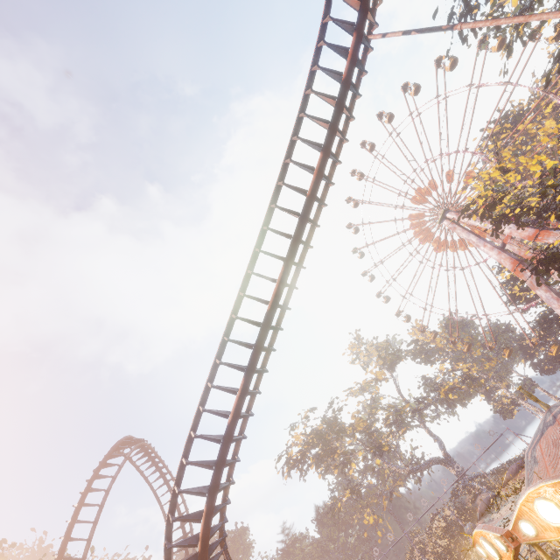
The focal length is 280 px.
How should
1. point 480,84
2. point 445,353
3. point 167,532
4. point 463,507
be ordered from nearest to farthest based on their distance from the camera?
1. point 167,532
2. point 480,84
3. point 463,507
4. point 445,353

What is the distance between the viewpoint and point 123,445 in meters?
25.5

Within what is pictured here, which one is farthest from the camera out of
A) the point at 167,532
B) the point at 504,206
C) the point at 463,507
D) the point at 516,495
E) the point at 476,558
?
the point at 463,507

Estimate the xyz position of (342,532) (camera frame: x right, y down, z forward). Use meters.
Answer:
(13.46, 54.32, 60.25)

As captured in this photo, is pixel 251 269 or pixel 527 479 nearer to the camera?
pixel 527 479

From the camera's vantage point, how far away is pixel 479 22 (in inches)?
327

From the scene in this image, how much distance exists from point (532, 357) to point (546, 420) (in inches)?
2785

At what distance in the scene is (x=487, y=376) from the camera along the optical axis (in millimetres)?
66000

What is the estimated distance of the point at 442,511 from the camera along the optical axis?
41750mm

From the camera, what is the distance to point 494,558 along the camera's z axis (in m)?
5.80

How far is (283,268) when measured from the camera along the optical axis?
419 inches

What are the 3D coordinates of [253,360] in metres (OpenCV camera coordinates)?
(-1.00, 3.01, 10.54)

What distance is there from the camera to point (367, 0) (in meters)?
10.1

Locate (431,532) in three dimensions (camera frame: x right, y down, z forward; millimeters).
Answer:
(24043, 39979, 44344)

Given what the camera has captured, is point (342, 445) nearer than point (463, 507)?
No

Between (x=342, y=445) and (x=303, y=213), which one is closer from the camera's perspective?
(x=303, y=213)

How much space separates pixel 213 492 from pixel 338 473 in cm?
7811

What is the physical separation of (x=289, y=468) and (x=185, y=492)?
136ft

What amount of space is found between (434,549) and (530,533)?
5024cm

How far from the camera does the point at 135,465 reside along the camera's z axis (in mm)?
27172

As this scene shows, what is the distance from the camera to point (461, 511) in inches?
1512

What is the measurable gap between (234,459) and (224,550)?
3.92m

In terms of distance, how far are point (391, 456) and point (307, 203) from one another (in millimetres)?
74815
